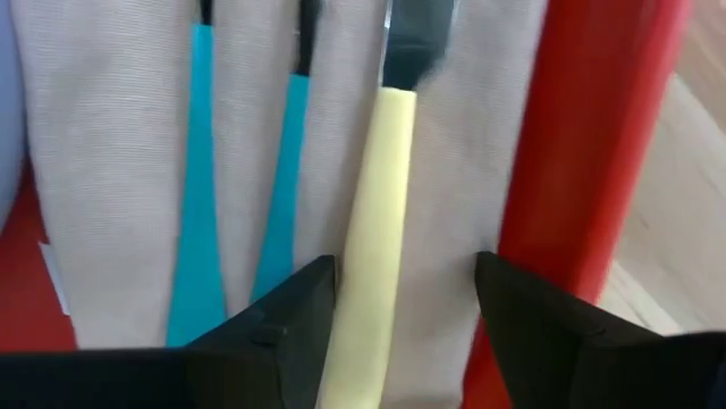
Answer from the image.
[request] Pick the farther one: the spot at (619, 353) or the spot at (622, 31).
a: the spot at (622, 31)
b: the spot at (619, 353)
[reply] a
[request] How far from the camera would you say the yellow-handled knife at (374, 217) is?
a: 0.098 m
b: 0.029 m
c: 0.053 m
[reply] a
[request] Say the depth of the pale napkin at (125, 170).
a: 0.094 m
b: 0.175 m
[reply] a
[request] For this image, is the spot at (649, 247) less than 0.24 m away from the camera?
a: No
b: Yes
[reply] b
